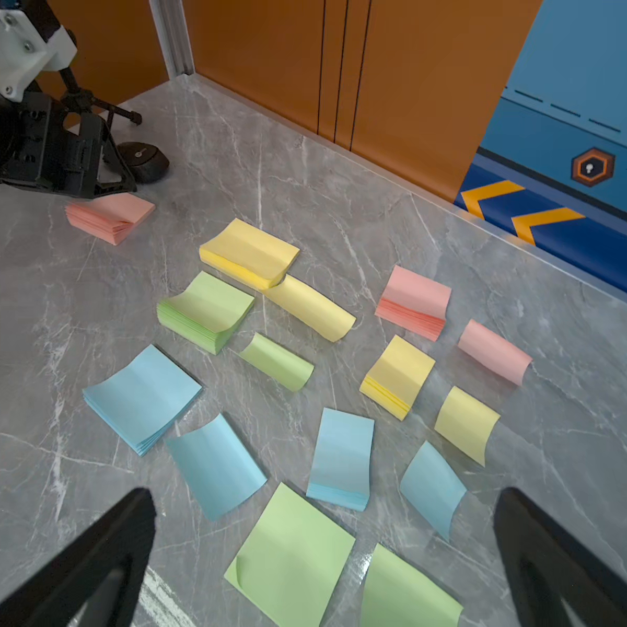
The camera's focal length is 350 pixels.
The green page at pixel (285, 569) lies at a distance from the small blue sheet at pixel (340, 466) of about eight centimetres.
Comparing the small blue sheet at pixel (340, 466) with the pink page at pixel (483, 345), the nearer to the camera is the small blue sheet.
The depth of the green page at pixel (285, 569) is twenty-eight centimetres.
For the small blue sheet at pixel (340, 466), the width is five centimetres.
